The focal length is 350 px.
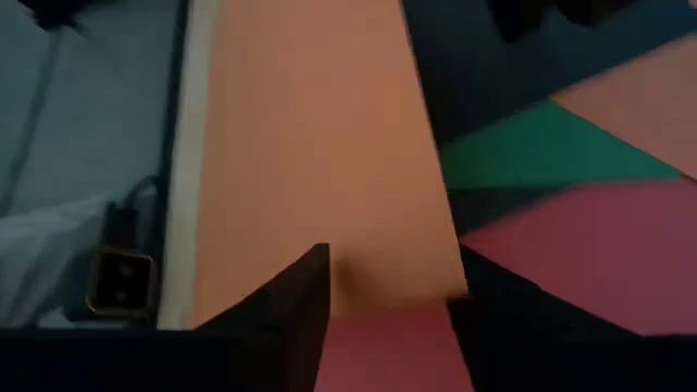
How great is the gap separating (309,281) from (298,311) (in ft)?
0.037

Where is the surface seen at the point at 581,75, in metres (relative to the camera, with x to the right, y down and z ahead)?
(0.135, -0.071, 0.204)

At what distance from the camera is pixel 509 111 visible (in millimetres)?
213

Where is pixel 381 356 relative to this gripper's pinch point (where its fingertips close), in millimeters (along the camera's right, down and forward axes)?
(7, 66, 80)

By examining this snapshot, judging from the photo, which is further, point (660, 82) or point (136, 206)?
point (136, 206)

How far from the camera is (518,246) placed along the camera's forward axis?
0.605 ft

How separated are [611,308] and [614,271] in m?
0.017

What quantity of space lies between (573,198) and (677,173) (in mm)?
46

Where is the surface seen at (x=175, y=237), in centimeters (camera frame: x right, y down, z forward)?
(-13.8, 3.2, 28.0)

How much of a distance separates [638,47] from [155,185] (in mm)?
359

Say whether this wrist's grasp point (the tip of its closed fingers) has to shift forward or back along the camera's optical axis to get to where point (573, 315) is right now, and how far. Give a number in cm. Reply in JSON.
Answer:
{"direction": "back", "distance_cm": 4.7}

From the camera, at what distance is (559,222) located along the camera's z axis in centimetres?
18.1

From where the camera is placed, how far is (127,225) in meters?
0.264

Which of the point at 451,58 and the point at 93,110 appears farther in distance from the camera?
the point at 93,110

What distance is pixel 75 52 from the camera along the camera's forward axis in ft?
1.510

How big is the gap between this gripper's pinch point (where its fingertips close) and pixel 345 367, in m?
0.114

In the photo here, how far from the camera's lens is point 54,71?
0.464m

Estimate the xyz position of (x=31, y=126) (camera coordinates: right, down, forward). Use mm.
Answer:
(-399, -90, 440)

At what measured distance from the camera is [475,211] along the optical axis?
200mm

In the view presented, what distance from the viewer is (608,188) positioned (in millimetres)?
178

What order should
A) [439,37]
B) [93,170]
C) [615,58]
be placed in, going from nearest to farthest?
[615,58], [439,37], [93,170]

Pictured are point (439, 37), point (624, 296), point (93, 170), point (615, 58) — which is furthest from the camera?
point (93, 170)

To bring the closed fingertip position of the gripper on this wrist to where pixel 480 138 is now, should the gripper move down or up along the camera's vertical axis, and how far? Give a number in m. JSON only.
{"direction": "up", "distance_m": 0.054}

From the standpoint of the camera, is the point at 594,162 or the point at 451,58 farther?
the point at 451,58

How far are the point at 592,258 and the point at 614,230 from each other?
18 millimetres

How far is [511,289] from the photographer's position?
73 millimetres

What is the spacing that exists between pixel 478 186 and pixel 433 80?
0.084 meters
